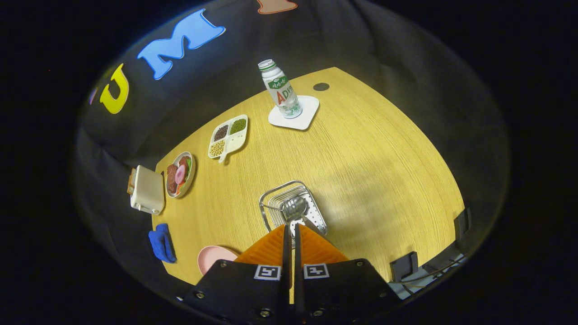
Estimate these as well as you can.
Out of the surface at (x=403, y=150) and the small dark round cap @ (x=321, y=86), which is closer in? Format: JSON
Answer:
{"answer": "surface at (x=403, y=150)"}
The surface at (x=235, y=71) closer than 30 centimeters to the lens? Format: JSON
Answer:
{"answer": false}
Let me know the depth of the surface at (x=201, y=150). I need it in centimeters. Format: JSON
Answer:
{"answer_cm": 48.8}
